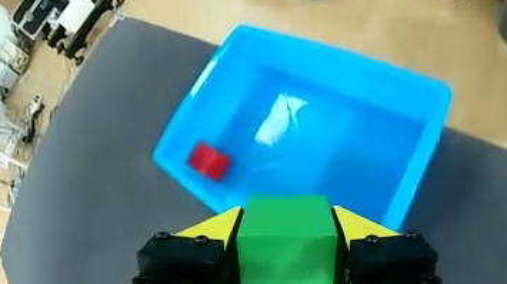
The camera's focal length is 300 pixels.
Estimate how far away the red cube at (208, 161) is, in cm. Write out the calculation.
Physical size ~ 4.3 cm
Opposite edges: (191, 152), (228, 172)
Apparent size = sqrt((228 - 191)**2 + (172 - 152)**2) = 42 px
Distance from the camera = focal length * physical size / apparent size = 300 * 4.3 / 42 = 30.7 cm
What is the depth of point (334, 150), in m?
0.289
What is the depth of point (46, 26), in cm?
233.8
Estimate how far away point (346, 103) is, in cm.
30.6
